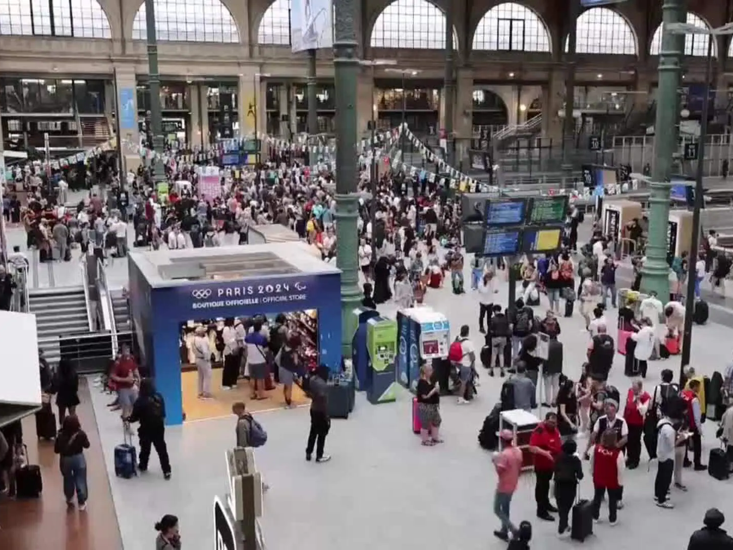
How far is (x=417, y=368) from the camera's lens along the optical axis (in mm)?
14841

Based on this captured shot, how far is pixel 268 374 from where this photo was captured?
15.1m

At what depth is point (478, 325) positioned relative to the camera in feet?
63.5

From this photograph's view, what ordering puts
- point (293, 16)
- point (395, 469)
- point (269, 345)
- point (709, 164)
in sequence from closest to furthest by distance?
point (395, 469), point (269, 345), point (293, 16), point (709, 164)

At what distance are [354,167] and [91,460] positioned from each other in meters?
6.48

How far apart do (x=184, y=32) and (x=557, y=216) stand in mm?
40627

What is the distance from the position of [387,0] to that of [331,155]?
18.8 meters

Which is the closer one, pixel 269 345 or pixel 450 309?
pixel 269 345

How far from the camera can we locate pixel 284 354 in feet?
46.6

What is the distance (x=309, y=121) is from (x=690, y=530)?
131 feet

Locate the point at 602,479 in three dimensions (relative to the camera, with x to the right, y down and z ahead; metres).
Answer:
(2.71, 2.35, 9.80)

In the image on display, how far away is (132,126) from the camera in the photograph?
1756 inches

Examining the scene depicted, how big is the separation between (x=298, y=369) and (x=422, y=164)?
32.1 meters

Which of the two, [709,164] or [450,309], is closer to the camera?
[450,309]

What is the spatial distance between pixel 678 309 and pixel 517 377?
642 centimetres

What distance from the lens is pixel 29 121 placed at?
58.7m

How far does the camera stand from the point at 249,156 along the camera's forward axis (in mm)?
40072

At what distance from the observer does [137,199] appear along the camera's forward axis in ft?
113

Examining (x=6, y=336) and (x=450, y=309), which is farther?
(x=450, y=309)

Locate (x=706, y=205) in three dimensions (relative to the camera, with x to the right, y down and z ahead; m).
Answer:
(16.43, -3.36, 40.97)

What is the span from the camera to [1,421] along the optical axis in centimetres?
882

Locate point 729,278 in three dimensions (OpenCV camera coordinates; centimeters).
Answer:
(1044, 10, 2435)

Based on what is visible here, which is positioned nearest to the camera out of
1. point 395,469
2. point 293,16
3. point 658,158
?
point 395,469
